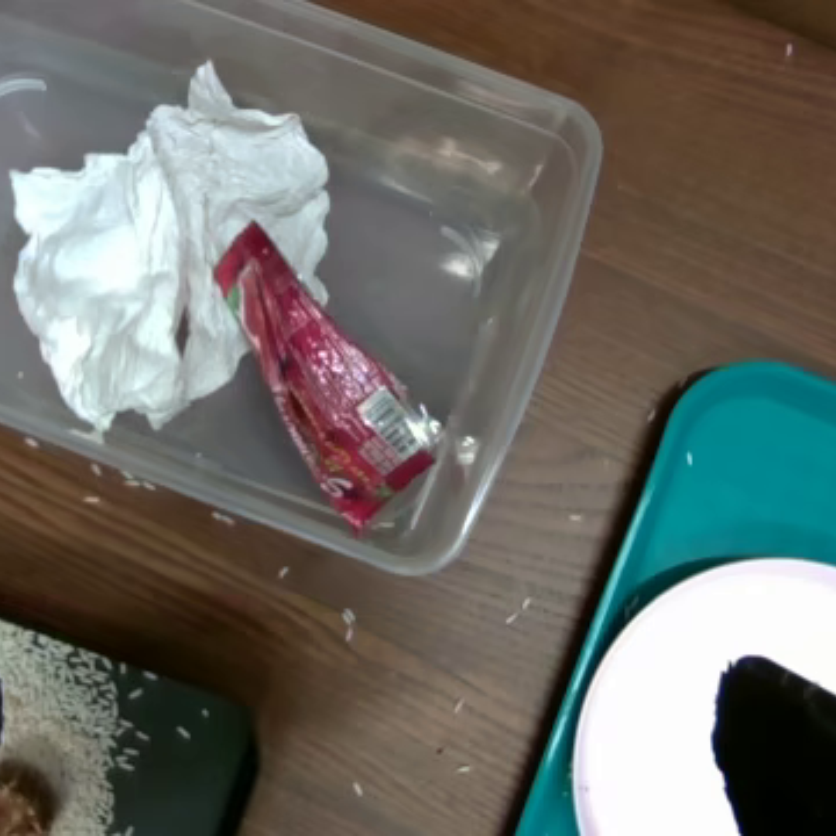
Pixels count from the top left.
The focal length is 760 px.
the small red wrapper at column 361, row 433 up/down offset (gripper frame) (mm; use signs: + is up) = -84
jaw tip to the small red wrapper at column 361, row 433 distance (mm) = 250
